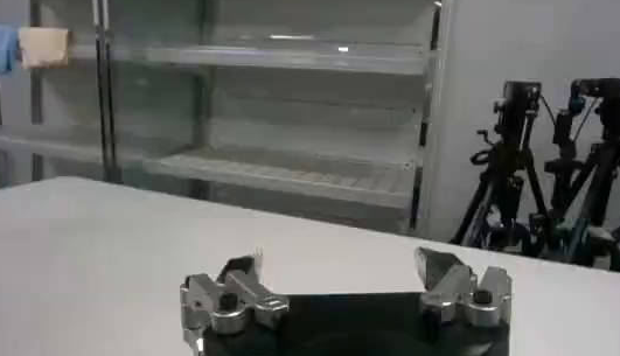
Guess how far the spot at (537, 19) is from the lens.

approximately 132.6 centimeters

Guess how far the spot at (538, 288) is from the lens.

approximately 45.8 centimeters

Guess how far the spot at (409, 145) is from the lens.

approximately 137.9 centimeters

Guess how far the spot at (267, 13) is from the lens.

approximately 149.8 centimeters

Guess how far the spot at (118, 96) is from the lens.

approximately 123.9 centimeters

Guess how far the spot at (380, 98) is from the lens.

approximately 138.5 centimeters

